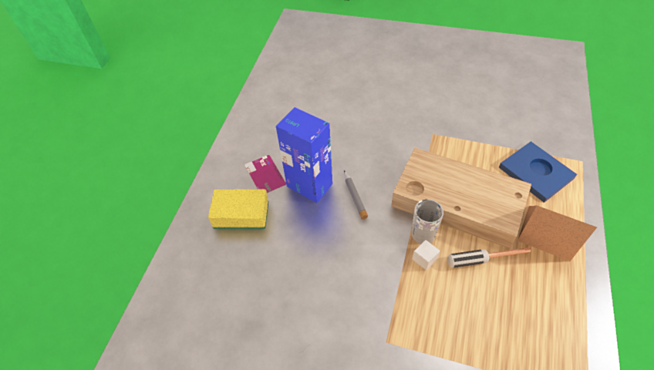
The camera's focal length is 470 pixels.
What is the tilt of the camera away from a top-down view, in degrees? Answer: 37
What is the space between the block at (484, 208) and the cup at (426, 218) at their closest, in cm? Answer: 1
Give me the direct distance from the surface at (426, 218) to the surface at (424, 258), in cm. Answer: 8
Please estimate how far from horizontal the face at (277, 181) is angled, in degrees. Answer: 0
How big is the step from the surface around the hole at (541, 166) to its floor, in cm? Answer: 1
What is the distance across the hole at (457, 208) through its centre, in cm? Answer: 1
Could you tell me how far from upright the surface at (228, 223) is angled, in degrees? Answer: 1
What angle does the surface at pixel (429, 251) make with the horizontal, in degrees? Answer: 0
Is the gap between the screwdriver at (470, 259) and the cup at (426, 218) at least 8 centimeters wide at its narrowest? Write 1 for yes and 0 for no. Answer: 0
